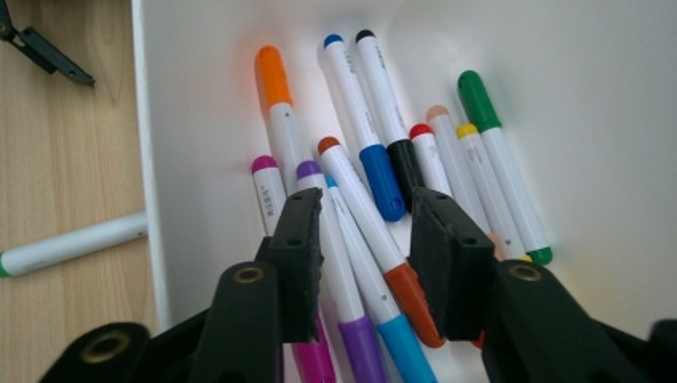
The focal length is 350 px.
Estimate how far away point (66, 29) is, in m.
0.243
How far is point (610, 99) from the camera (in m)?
0.162
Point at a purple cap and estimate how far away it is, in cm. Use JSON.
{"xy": [358, 334], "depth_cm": 18.2}
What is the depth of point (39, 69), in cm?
23.2
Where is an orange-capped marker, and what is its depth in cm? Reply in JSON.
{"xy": [401, 276], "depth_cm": 18.9}
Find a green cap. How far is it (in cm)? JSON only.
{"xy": [476, 99], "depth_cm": 22.7}
